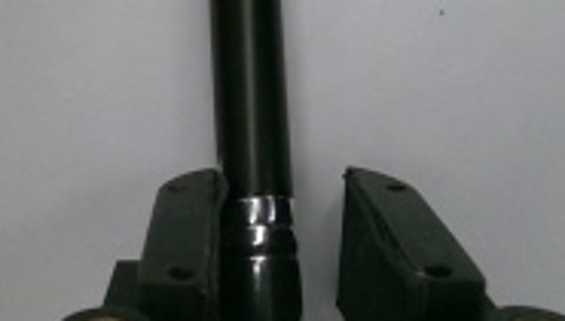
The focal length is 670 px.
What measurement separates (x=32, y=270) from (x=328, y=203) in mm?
51

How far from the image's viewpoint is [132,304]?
7.5cm

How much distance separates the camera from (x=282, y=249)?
0.295 ft

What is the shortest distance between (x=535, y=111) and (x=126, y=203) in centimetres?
7.1

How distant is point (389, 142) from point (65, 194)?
5.5 cm

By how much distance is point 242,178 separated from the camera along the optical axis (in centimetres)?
9.1

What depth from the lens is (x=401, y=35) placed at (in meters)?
0.117

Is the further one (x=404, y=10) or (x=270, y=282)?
(x=404, y=10)

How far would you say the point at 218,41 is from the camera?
0.311 feet

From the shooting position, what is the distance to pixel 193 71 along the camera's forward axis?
113 mm

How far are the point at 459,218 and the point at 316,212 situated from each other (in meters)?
0.024

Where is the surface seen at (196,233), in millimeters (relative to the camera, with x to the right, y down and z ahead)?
(-10, 9, 78)

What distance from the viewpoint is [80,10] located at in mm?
113

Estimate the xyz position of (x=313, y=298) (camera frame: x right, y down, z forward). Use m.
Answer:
(0.005, 0.023, 0.110)

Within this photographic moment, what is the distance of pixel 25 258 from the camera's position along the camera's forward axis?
0.350ft

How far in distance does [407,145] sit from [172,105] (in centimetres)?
4.0

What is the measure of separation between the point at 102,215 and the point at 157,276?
0.043 m

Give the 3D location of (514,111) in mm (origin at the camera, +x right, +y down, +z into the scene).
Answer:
(39, -8, 117)

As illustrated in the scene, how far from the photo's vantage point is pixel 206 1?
115 mm

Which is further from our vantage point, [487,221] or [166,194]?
[487,221]
